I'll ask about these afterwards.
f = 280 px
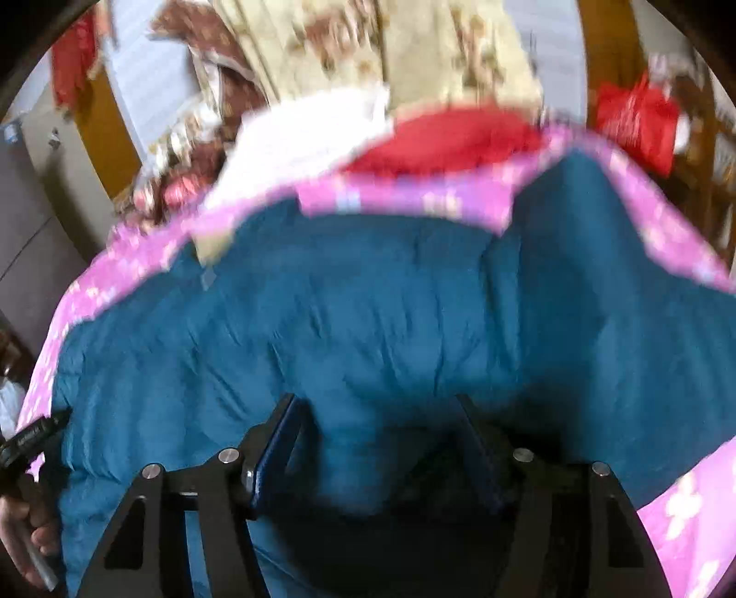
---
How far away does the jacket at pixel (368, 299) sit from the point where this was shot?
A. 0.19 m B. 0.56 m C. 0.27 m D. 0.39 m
A
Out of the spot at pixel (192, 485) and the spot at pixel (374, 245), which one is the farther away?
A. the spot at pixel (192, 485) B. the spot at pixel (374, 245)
B
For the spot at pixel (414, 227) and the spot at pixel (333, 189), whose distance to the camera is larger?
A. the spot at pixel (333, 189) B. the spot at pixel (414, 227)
A
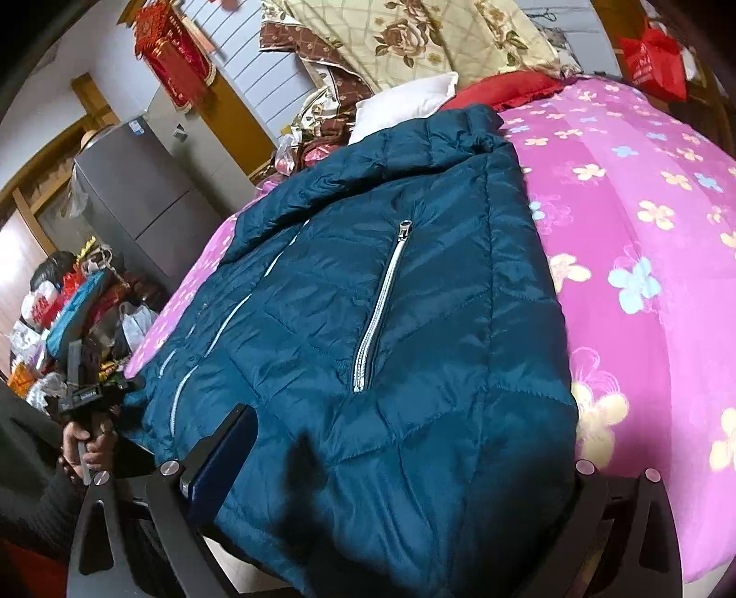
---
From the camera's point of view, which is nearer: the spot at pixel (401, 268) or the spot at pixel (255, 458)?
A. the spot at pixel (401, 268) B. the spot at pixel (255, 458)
B
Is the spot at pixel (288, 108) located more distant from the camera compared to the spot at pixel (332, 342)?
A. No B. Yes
B
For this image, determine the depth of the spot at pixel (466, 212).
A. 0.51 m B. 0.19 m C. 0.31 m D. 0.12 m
B
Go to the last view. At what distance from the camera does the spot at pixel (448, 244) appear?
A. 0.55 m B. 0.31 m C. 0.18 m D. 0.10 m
C
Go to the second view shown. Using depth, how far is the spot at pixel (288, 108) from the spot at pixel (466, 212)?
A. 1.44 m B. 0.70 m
A
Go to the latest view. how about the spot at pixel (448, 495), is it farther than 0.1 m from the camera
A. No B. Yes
A
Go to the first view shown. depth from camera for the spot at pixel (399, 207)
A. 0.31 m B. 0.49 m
A
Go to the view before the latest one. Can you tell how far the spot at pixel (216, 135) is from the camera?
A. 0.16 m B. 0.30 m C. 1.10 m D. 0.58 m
D
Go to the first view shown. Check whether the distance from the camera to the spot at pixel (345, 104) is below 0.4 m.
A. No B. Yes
A
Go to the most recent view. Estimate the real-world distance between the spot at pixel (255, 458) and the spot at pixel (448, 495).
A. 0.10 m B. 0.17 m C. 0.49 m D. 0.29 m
A
